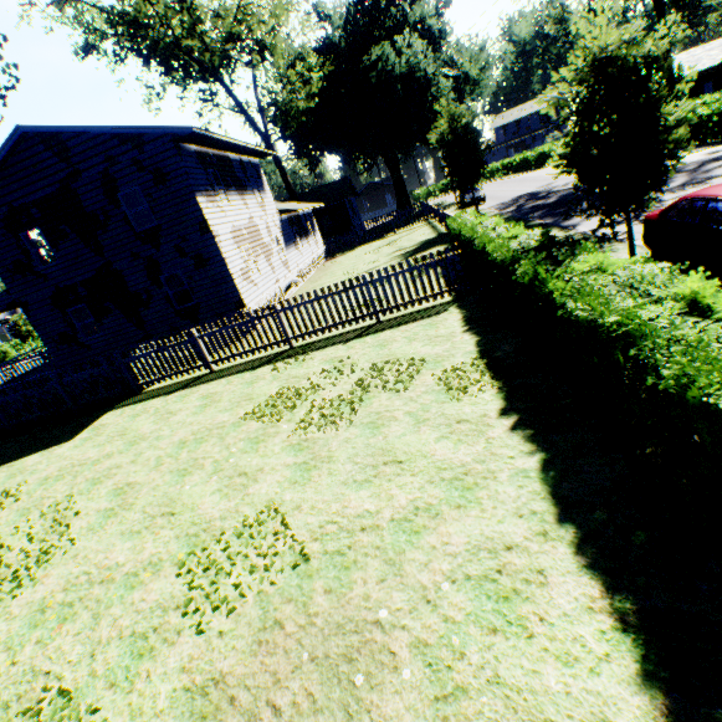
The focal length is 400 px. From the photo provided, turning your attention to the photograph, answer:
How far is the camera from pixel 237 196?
19842 millimetres

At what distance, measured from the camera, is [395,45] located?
4160 centimetres

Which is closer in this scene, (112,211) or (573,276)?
(573,276)

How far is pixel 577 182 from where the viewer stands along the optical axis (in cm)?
963

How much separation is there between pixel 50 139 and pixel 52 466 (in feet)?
42.3

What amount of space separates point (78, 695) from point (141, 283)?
53.5 feet

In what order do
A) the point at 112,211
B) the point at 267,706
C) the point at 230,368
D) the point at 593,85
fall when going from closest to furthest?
1. the point at 267,706
2. the point at 593,85
3. the point at 230,368
4. the point at 112,211

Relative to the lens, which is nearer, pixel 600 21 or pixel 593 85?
pixel 600 21

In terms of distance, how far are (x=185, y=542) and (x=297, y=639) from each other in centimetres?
282

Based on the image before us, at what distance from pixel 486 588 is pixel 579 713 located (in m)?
1.12

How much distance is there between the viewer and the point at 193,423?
34.0 feet

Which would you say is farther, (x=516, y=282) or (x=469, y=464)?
(x=516, y=282)

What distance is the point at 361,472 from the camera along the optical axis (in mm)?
6147

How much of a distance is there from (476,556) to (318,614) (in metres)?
1.76

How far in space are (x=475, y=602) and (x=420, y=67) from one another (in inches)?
1952

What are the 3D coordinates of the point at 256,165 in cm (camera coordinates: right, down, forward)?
(-631, -1183, 2386)

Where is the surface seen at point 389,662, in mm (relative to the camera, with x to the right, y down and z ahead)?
(254, 2657, 3575)

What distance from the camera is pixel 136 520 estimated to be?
23.3ft

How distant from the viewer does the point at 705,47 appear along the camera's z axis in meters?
38.5

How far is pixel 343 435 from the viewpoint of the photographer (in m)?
7.31

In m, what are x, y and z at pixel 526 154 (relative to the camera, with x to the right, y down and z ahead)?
(22.84, -28.51, 53.82)

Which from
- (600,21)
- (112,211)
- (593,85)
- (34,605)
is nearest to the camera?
(34,605)

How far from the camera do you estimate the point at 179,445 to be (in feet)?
30.8
